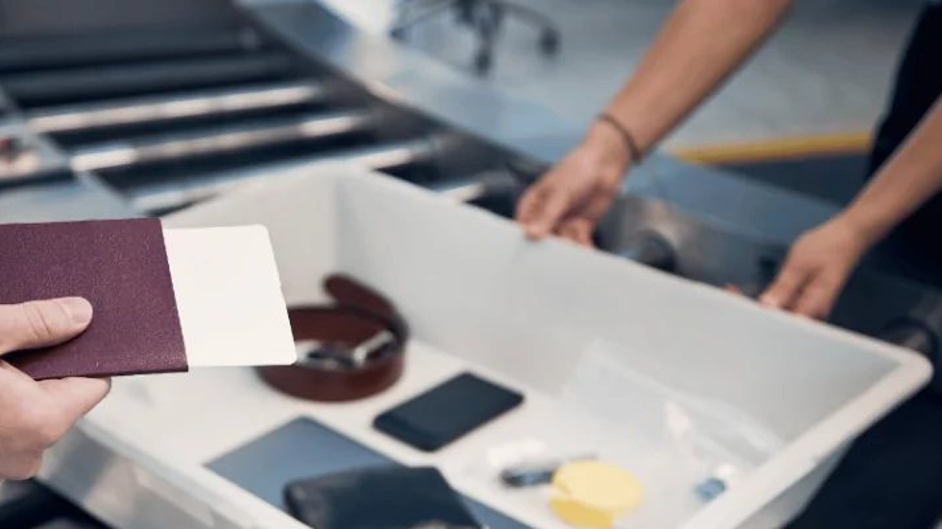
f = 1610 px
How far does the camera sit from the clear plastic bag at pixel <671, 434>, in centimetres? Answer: Roughly 114.0 centimetres from the viewpoint.
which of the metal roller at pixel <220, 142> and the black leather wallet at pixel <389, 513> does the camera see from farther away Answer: the metal roller
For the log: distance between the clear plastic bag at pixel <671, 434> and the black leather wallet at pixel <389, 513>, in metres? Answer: Around 0.279 metres, point to point.
